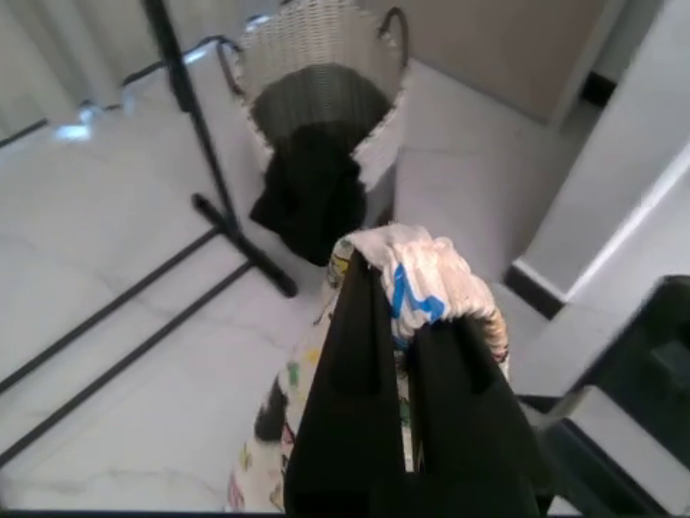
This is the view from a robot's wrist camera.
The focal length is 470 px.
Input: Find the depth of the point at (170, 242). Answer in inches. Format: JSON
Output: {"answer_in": 47.6}
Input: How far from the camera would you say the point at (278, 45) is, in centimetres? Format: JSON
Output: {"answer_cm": 102.3}
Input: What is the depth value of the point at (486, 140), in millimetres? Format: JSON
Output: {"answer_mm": 1405}
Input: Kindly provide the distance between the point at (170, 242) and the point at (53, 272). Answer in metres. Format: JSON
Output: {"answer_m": 0.287}
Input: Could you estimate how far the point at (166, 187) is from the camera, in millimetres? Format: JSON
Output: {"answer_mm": 1309}
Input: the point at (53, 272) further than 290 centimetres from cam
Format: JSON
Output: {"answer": false}
